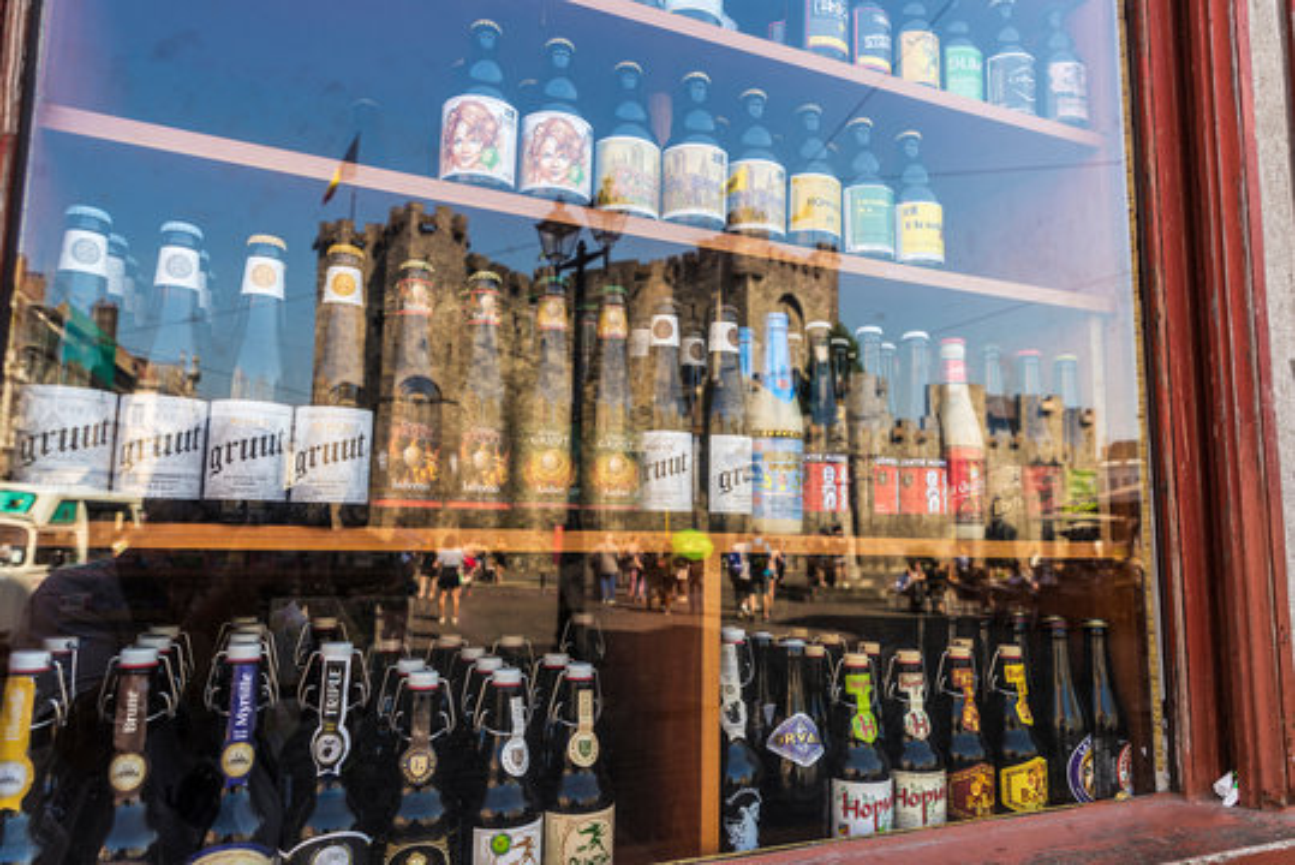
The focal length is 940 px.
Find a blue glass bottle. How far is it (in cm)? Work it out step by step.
Position in the image: (481, 121)
Edges: (476, 183), (484, 20)
Size in the image = sqrt((484 - 476)**2 + (183 - 20)**2) = 163 px
Actual size ~ 17.7 cm
Distance from the camera = focal length * actual size / size in the image = 940 * 17.7 / 163 = 102.1 cm
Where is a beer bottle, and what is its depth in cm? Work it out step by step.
Position in the image: (253, 397)
Edges: (241, 517), (270, 236)
Size in the image = sqrt((270 - 241)**2 + (517 - 236)**2) = 282 px
Actual size ~ 26.7 cm
Distance from the camera = focal length * actual size / size in the image = 940 * 26.7 / 282 = 89.0 cm
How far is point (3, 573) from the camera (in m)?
0.780
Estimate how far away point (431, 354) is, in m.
1.069
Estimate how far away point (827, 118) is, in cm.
133.1
